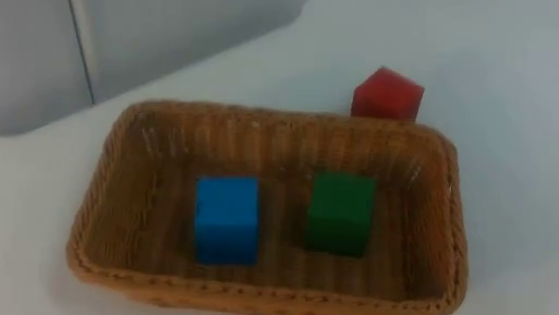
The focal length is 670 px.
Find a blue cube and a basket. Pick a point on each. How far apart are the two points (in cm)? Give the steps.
Blue cube: pixel (227, 200), depth ~ 52.3 cm
Basket: pixel (132, 232), depth ~ 55.7 cm
Offset across the image ~ 8.6 cm
Depth offset = 55.7 - 52.3 = 3.4 cm
Distance = sqrt(offset across the image**2 + depth offset**2) = sqrt(8.6**2 + 3.4**2) = 9.2 cm
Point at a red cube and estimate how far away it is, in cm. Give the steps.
Position in the image: (386, 95)
Edges: (355, 90), (422, 96)
Apparent size = sqrt((422 - 355)**2 + (96 - 90)**2) = 67 px
Physical size ~ 6.5 cm
Depth = focal length * physical size / apparent size = 670 * 6.5 / 67 = 65.0 cm
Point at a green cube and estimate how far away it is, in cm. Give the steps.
Position in the image: (338, 229)
Edges: (334, 253), (346, 173)
Apparent size = sqrt((346 - 334)**2 + (253 - 173)**2) = 81 px
Physical size ~ 6.6 cm
Depth = focal length * physical size / apparent size = 670 * 6.6 / 81 = 54.6 cm
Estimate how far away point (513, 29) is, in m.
0.801
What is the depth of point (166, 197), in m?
0.591
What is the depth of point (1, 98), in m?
0.639
